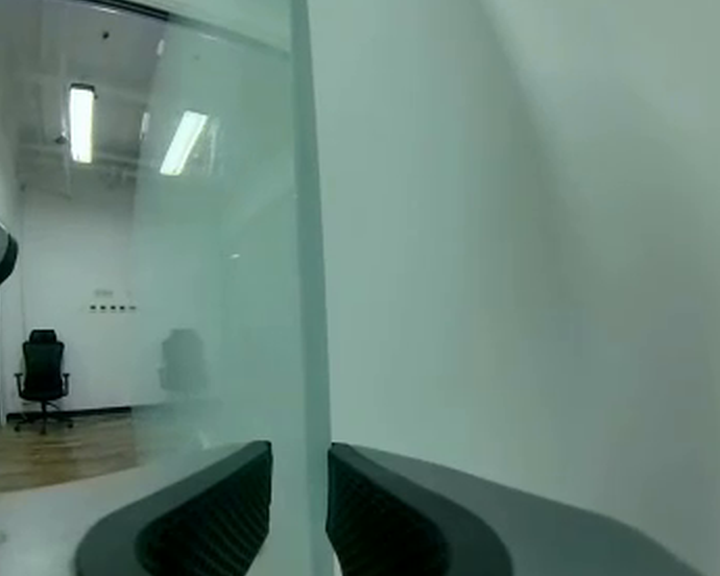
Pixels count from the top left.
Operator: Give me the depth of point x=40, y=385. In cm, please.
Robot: 216.7cm.
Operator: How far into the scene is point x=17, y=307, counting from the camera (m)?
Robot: 2.370m.
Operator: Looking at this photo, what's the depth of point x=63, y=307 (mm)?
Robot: 2805mm.
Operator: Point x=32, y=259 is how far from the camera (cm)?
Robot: 259.2cm.
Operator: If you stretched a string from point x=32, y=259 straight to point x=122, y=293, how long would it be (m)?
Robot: 1.242m.
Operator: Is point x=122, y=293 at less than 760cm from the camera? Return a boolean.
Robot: True
